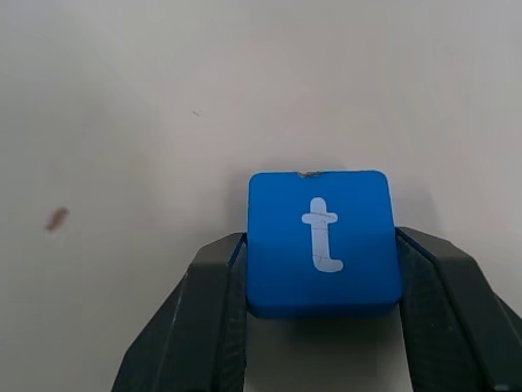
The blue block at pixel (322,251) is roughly 0.030 m across.
